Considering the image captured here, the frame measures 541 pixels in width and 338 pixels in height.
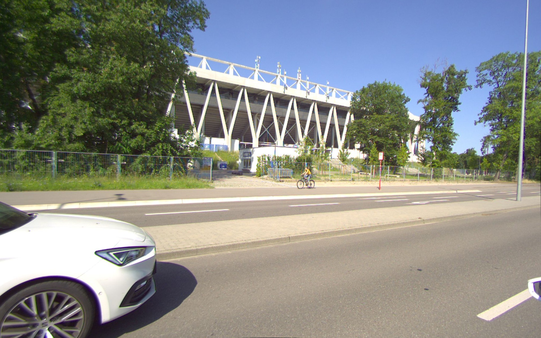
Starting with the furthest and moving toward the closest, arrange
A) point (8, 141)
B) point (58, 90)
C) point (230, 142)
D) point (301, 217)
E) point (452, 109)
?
point (230, 142)
point (452, 109)
point (58, 90)
point (8, 141)
point (301, 217)

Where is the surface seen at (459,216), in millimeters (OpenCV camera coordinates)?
(6329, 1488, 9384)

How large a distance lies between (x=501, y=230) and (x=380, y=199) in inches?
315

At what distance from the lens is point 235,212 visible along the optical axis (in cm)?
968

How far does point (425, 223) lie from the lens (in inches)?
317

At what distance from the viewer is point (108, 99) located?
20350mm

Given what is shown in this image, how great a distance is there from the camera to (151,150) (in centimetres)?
2137

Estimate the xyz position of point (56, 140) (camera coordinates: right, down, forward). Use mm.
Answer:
(-14650, -2007, 18834)

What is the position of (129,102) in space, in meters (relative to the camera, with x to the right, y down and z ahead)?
(-11.10, -5.12, 21.51)

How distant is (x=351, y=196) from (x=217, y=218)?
11132mm

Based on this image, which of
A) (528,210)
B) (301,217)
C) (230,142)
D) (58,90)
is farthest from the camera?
(230,142)

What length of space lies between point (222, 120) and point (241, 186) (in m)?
52.2

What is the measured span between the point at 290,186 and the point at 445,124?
47.3 m

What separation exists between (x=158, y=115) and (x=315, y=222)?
19874mm

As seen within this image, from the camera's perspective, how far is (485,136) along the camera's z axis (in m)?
49.4

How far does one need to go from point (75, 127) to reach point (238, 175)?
54.3 ft

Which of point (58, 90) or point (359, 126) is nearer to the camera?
point (58, 90)

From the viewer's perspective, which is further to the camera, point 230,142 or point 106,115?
point 230,142

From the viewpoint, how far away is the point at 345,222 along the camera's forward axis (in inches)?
290

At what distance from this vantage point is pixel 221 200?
13.6 meters

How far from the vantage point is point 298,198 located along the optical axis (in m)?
15.2

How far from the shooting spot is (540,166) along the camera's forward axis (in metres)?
59.6
